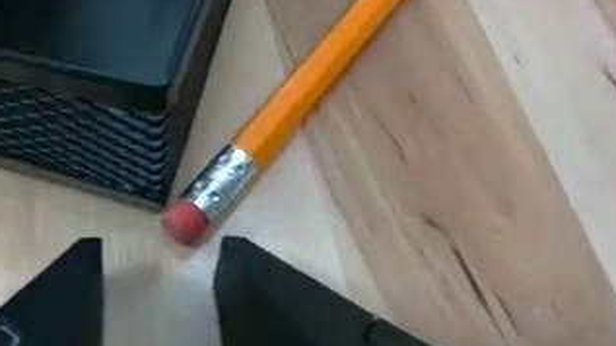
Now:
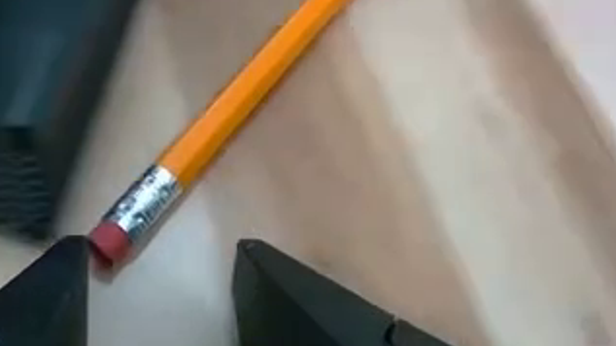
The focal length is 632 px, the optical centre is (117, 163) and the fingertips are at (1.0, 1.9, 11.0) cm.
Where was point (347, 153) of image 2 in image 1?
[455, 105]
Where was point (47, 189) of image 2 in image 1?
[165, 149]
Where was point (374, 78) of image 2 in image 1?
[480, 25]
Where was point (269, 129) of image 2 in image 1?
[366, 82]
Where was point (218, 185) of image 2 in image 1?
[318, 139]
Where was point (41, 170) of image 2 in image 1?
[163, 129]
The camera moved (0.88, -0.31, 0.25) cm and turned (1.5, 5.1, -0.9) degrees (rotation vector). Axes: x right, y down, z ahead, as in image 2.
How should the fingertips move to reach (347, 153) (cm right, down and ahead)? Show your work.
Same point in image 1: (455, 105)
Lens distortion: small
Without the rotation = (455, 105) rotated by (-1.5, -5.1, 0.9) degrees = (386, 128)
Disparity in x = 386 − 347 = 39 px
Pixels from centre = 386 − 117 = 269 px
Depth = (focal length × move right − pixels from centre × move ahead) ÷ disparity = (632 × 0.88 − 269 × 0.25) ÷ 39 = (556.16 − 67.25) ÷ 39 = 488.91 ÷ 39 = 12.5 cm
Right of the camera = (x − centre x) × depth ÷ focal length = (347 − 117) × 12.5 ÷ 632 = 4.5 cm
Down from the camera = (y − centre y) × depth ÷ focal length = (153 − 163) × 12.5 ÷ 632 = -0.2 cm
Offset = (right, down, depth) − fingertips = (4.5, -0.2, 12.5) − (1.0, 1.9, 11.0) = (3.5, -2.1, 1.5) cm
Between the fingers? no
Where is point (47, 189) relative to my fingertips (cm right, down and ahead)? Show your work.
Same point in image 1: (165, 149)
Lens distortion: small
Without the rotation = (165, 149) rotated by (-1.5, -5.1, 0.9) degrees = (109, 166)
Disparity in x = 109 − 47 = 62 px
Pixels from centre = 109 − 117 = -8 px
Depth = (focal length × move right − pixels from centre × move ahead) ÷ disparity = (632 × 0.88 − (-8) × 0.25) ÷ 62 = (556.16 − (-2)) ÷ 62 = 558.16 ÷ 62 = 9.0 cm
Right of the camera = (x − centre x) × depth ÷ focal length = (47 − 117) × 9.0 ÷ 632 = -1.0 cm
Down from the camera = (y − centre y) × depth ÷ focal length = (189 − 163) × 9.0 ÷ 632 = 0.4 cm
Offset = (right, down, depth) − fingertips = (-1.0, 0.4, 9.0) − (1.0, 1.9, 11.0) = (-2.0, -1.5, -2.0) cm
Between the fingers? no
